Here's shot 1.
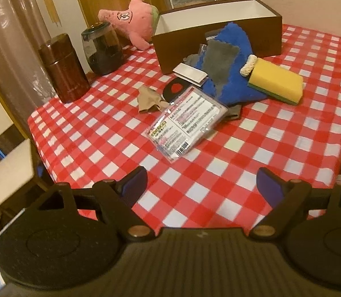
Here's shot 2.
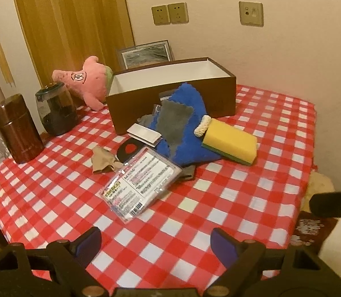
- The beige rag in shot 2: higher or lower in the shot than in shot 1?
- Lower
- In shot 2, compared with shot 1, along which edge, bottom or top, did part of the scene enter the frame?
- Top
